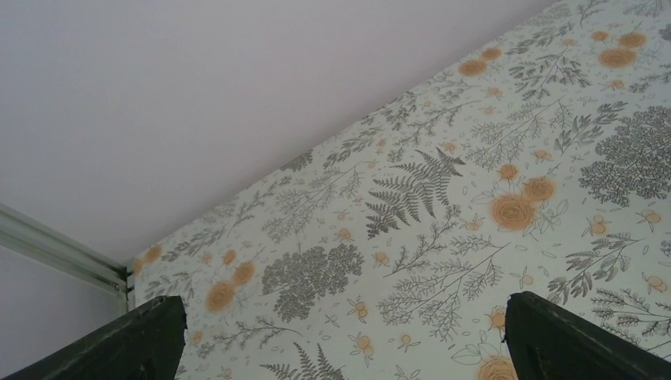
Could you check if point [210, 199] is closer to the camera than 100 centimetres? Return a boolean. True
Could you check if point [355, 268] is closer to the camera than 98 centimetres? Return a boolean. True
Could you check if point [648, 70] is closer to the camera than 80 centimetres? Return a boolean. True
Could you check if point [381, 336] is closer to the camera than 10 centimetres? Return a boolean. False
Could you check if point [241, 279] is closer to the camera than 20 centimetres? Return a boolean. False
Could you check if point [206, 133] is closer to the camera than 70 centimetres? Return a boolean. True
